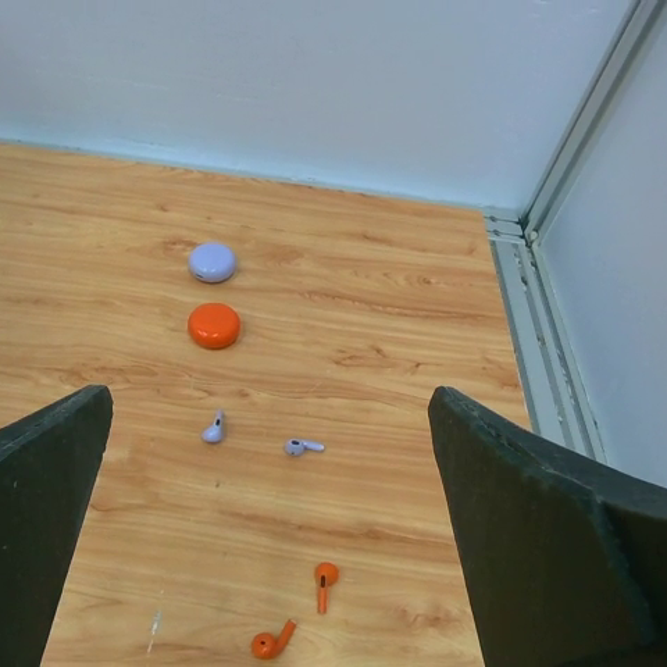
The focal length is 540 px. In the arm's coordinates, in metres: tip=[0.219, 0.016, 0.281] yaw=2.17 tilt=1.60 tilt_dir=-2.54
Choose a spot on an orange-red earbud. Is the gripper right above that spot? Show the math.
Orange-red earbud: at (266, 645)
Spot straight below the gripper: (237, 639)
Offset right in the image ≈ 0.019 m
Offset up in the image ≈ -0.004 m
Image right, in the arm's axes = (cos(yaw), sin(yaw)) = (cos(2.17), sin(2.17)) = (-0.564, 0.826)
Image up, in the arm's axes = (-sin(yaw), cos(yaw)) = (-0.826, -0.564)
Move = offset right · image right + offset up · image up = 0.019 · (-0.564, 0.826) + (-0.004) · (-0.826, -0.564) = (-0.007, 0.018) m
Target = tip + move = (0.219, 0.016) + (-0.007, 0.018) = (0.212, 0.034) m
Length of the move = √((-0.007)² + 0.018²) = 0.019 m
Lined up (within 0.02 m)? 0.019 < 0.02, so yes
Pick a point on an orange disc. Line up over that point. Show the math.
Orange disc: at (214, 323)
Spot straight below the gripper: (237, 639)
Offset right in the image ≈ -0.040 m
Offset up in the image ≈ 0.259 m
Image right, in the arm's axes = (cos(yaw), sin(yaw)) = (cos(2.17), sin(2.17)) = (-0.564, 0.826)
Image up, in the arm's axes = (-sin(yaw), cos(yaw)) = (-0.826, -0.564)
Move = offset right · image right + offset up · image up = -0.040 · (-0.564, 0.826) + 0.259 · (-0.826, -0.564) = (-0.191, -0.179) m
Target = tip + move = (0.219, 0.016) + (-0.191, -0.179) = (0.028, -0.163) m
Length of the move = √((-0.191)² + (-0.179)²) = 0.262 m
Lined up already (within 0.02 m)? 0.262 ≥ 0.02, so no
